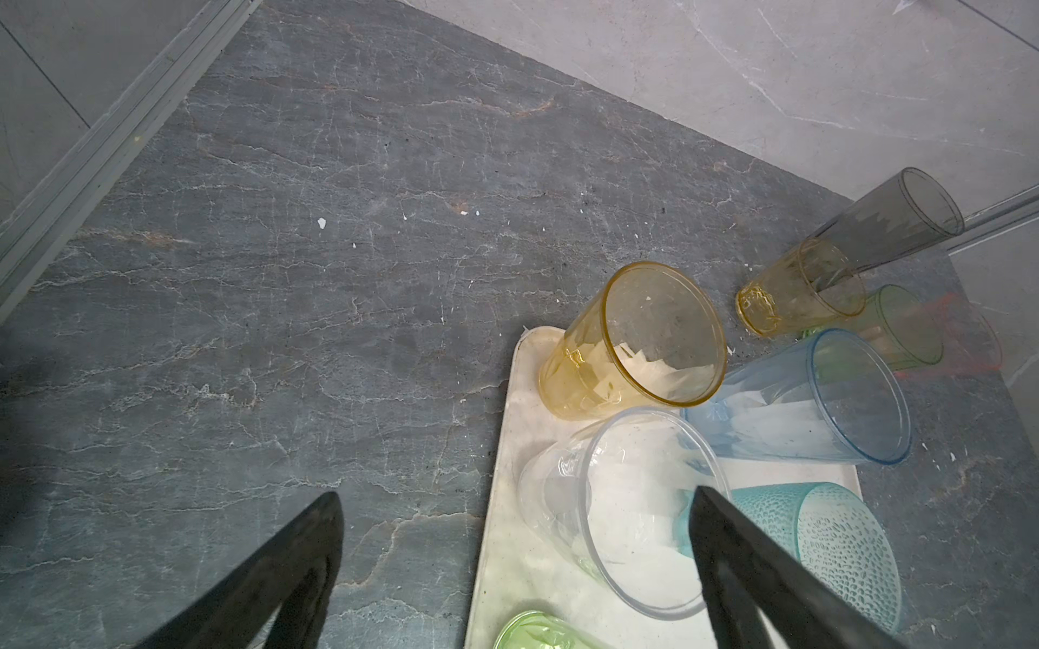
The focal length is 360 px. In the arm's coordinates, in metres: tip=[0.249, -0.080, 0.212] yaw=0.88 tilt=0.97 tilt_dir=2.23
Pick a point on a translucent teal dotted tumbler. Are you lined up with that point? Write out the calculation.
Translucent teal dotted tumbler: pixel (813, 517)
Spot straight below the gripper: (436, 510)
Offset right in the picture ≈ 0.214 m
Offset up in the picture ≈ -0.005 m
Picture right, in the arm's axes = (cos(yaw), sin(yaw)) = (cos(0.88), sin(0.88)) = (0.637, 0.771)
Picture up, in the arm's axes = (-sin(yaw), cos(yaw)) = (-0.771, 0.637)
Move = offset right × picture right + offset up × picture up = 0.214 × (0.637, 0.771) + (-0.005) × (-0.771, 0.637) = (0.140, 0.162) m
Target = tip + move = (0.249, -0.080) + (0.140, 0.162) = (0.389, 0.082) m
Distance to move = √(0.140² + 0.162²) = 0.214 m
Lined up (within 0.02 m)? 0.214 ≥ 0.02, so no
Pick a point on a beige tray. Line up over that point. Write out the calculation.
Beige tray: pixel (525, 577)
Spot straight below the gripper: (436, 510)
Offset right in the picture ≈ 0.068 m
Offset up in the picture ≈ -0.041 m
Picture right, in the arm's axes = (cos(yaw), sin(yaw)) = (cos(0.88), sin(0.88)) = (0.637, 0.771)
Picture up, in the arm's axes = (-sin(yaw), cos(yaw)) = (-0.771, 0.637)
Move = offset right × picture right + offset up × picture up = 0.068 × (0.637, 0.771) + (-0.041) × (-0.771, 0.637) = (0.075, 0.026) m
Target = tip + move = (0.249, -0.080) + (0.075, 0.026) = (0.324, -0.054) m
Distance to move = √(0.075² + 0.026²) = 0.079 m
Lined up before moving (within 0.02 m)? 0.079 ≥ 0.02, so no
